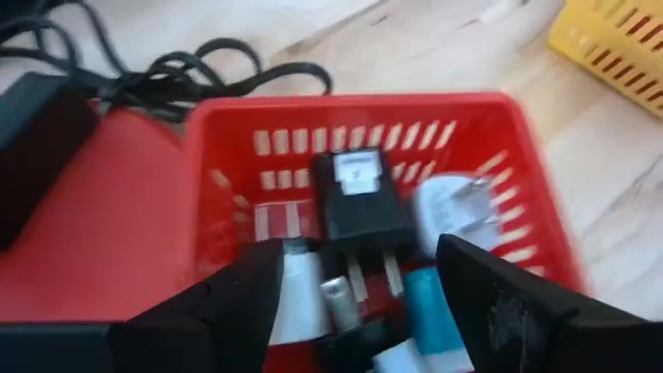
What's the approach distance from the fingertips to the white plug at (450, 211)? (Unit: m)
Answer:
0.012 m
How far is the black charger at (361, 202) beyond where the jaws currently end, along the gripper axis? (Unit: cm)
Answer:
1.0 cm
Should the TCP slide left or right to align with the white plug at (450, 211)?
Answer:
Right
